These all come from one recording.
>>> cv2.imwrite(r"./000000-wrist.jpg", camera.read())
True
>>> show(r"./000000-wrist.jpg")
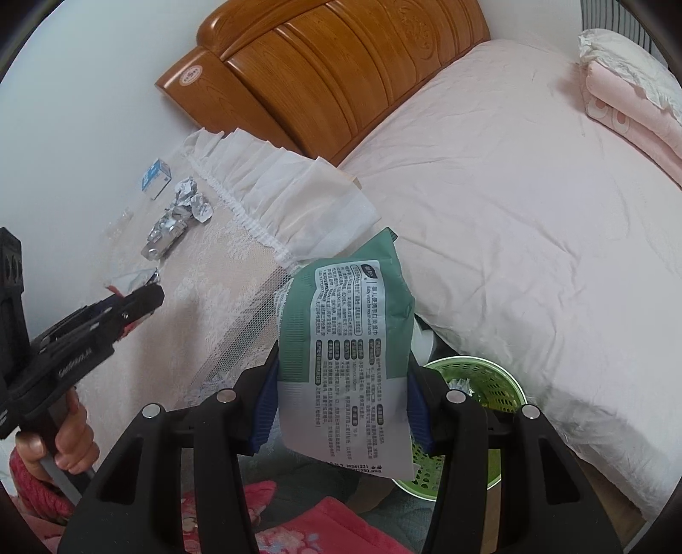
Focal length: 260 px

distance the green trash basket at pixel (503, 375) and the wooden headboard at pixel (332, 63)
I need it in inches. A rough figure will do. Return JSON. {"result_in": 30}
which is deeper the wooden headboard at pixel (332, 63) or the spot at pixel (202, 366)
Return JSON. {"result": "wooden headboard at pixel (332, 63)"}
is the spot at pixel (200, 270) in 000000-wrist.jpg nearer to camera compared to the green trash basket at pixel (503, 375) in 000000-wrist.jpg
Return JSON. {"result": true}
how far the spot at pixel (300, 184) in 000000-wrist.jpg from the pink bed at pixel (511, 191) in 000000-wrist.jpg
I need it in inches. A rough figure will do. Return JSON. {"result_in": 19}
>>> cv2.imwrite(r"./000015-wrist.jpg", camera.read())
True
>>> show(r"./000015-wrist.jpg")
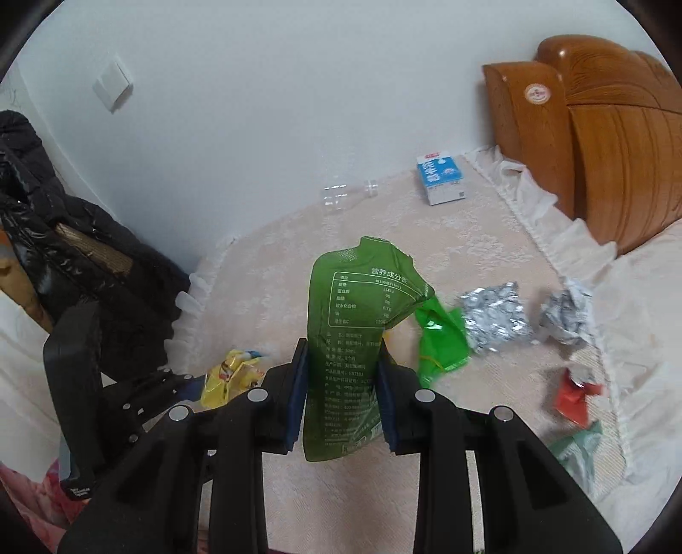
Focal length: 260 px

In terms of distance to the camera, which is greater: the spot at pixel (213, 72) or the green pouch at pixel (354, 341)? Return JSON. {"result": "spot at pixel (213, 72)"}
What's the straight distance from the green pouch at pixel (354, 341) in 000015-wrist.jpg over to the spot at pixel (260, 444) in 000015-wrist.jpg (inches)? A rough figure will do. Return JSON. {"result_in": 2}
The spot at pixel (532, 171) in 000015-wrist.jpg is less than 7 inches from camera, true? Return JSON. {"result": false}
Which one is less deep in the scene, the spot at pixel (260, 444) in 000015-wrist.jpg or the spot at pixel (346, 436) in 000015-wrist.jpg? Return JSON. {"result": "spot at pixel (260, 444) in 000015-wrist.jpg"}
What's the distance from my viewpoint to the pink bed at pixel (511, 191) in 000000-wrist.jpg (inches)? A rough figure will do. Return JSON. {"result_in": 18}
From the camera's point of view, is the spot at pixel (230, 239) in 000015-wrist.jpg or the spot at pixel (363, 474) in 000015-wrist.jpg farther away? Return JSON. {"result": "spot at pixel (230, 239) in 000015-wrist.jpg"}
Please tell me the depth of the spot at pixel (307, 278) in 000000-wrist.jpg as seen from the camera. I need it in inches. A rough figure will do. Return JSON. {"result_in": 5}
